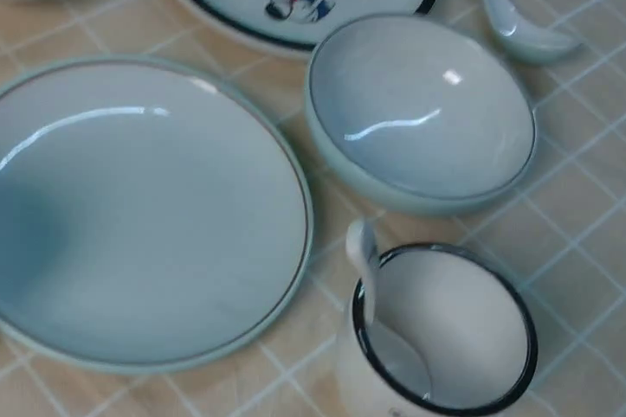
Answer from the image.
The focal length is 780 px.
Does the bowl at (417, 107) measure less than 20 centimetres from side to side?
Yes.
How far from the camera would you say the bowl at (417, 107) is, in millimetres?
The bowl at (417, 107) lies at roughly 469 millimetres from the camera.
